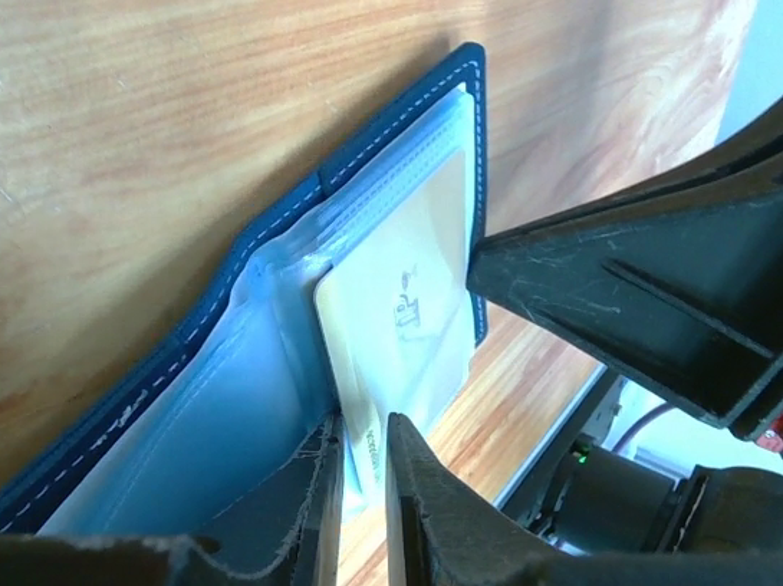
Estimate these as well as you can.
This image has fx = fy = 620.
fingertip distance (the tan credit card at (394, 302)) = 3 cm.
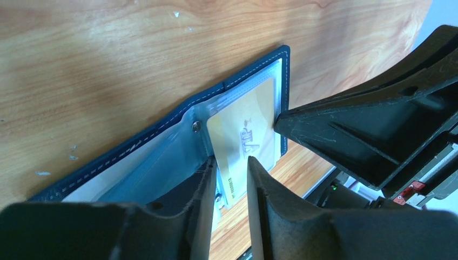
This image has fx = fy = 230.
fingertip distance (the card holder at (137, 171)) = 6 cm.
